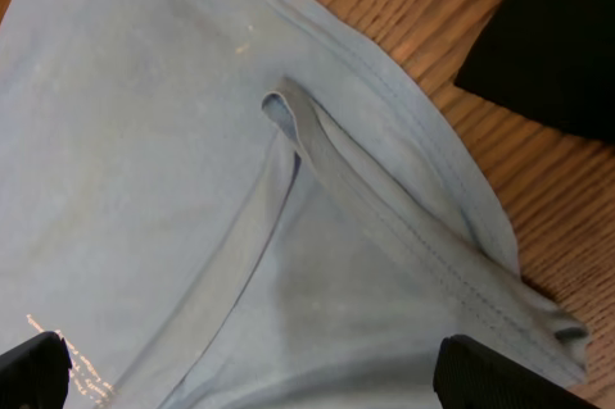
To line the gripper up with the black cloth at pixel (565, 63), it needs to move 0.12 metres right.
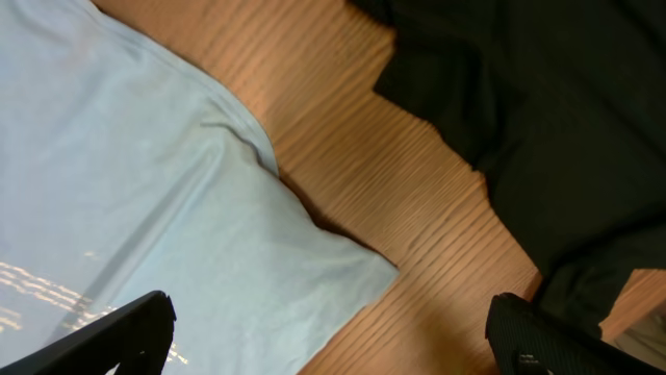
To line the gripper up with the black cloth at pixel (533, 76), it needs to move 0.18 metres right.
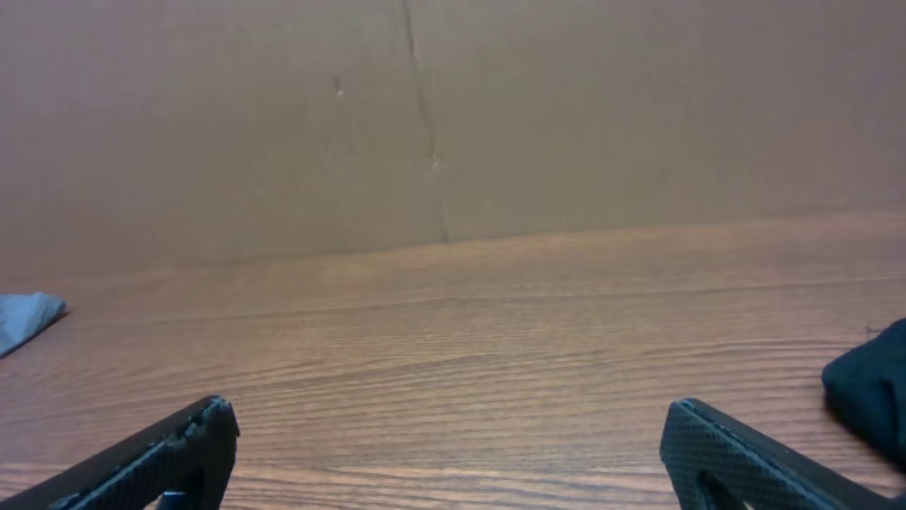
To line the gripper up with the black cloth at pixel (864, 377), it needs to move 0.25 metres right.
